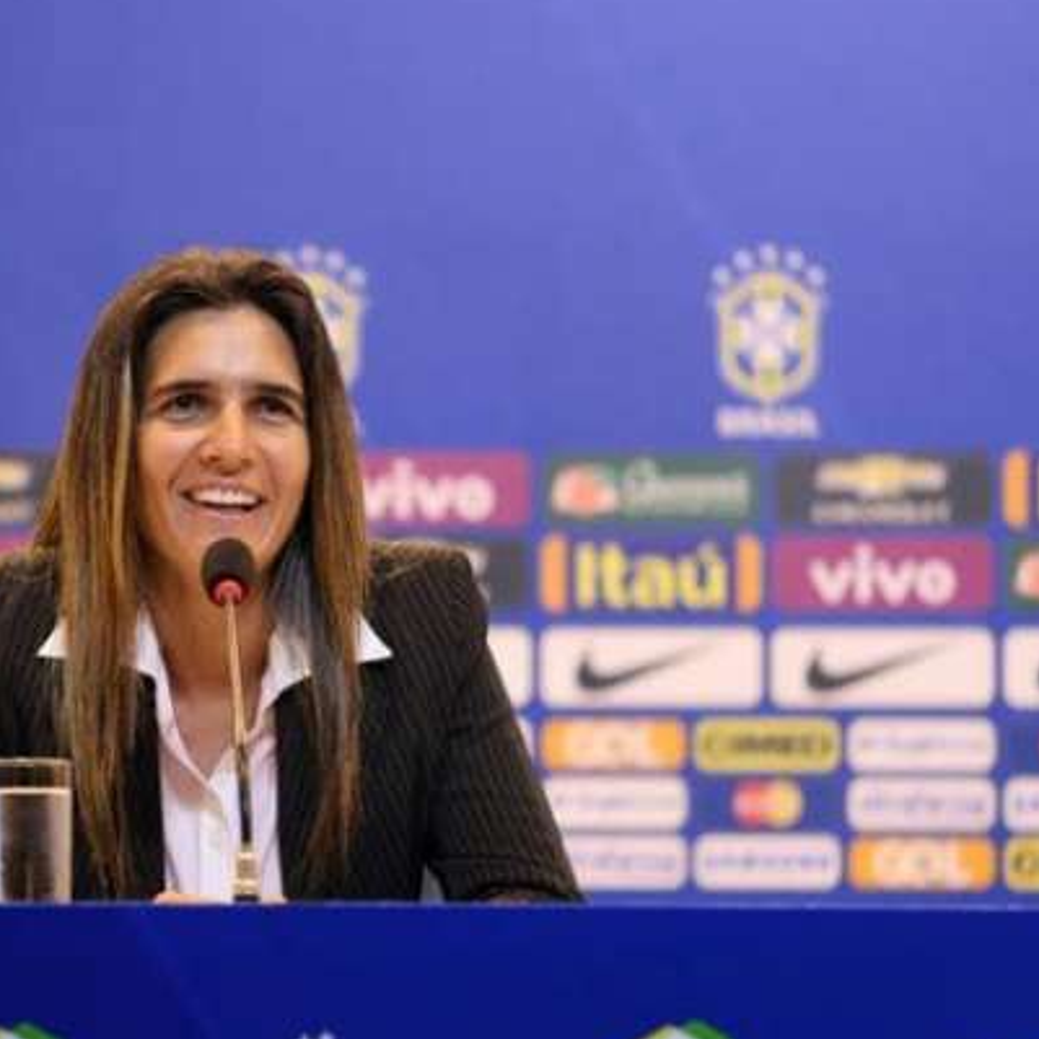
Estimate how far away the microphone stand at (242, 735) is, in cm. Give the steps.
Opposite edges: (236, 603), (246, 901)
Real size ~ 26.4 cm
Size in pixels = sqrt((246 - 236)**2 + (901 - 603)**2) = 298 px
Focal length ~ 5300 px
Depth = focal length * real size / size in pixels = 5300 * 26.4 / 298 = 469.5 cm
